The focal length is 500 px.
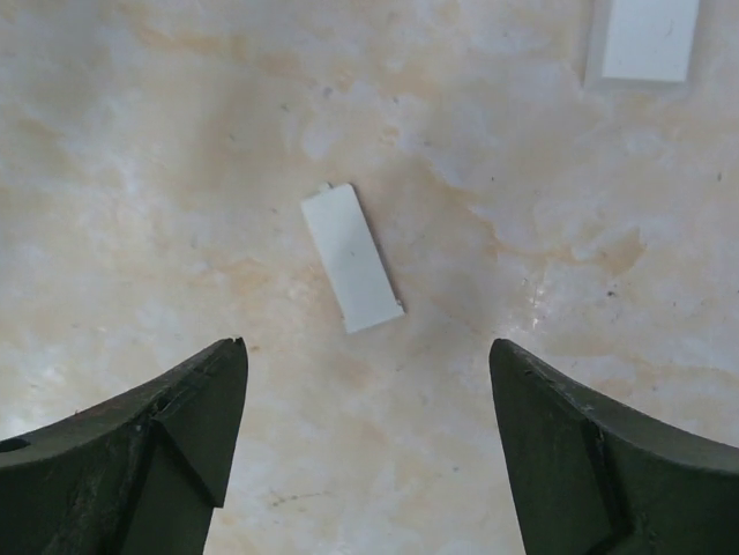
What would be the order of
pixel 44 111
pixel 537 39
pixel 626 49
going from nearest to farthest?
pixel 626 49
pixel 537 39
pixel 44 111

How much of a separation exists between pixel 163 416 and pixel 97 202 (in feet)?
0.565

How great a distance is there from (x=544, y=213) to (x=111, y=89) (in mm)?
193

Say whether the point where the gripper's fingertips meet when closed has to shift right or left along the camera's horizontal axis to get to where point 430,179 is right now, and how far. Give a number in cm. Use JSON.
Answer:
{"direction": "right", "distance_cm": 2.7}

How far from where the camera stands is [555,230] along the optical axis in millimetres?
206

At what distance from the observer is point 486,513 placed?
23.2 centimetres

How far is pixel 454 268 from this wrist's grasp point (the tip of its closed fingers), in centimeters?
7.9

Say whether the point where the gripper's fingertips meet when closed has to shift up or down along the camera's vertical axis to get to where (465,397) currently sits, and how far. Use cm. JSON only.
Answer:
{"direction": "down", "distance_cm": 3.2}

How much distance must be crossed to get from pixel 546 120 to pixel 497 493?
166mm

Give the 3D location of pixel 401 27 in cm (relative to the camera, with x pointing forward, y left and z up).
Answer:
(19.9, -1.3, 10.0)

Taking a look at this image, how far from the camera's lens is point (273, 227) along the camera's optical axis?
0.220 meters

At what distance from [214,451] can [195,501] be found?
0.014 meters

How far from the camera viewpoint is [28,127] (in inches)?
8.89

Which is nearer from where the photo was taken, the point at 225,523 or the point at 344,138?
the point at 344,138

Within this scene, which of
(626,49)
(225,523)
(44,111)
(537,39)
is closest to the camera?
(626,49)

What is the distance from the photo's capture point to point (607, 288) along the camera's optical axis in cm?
20.7

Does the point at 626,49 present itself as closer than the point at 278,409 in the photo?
Yes

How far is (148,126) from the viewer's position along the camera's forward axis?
219mm

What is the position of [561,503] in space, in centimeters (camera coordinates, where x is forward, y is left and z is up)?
(9.1, -3.6, -4.2)

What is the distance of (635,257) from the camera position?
20.4 centimetres

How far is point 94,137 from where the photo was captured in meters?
0.223

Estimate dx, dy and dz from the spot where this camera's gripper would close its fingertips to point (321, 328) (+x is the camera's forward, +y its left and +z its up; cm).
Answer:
(7.7, 2.0, -0.2)

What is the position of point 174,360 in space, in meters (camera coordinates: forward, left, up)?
(0.238, 0.092, -0.039)

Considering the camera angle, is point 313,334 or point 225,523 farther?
point 225,523

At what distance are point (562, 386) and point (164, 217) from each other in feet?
0.613

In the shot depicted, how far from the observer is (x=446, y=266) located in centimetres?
21.4

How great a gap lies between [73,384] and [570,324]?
23.7cm
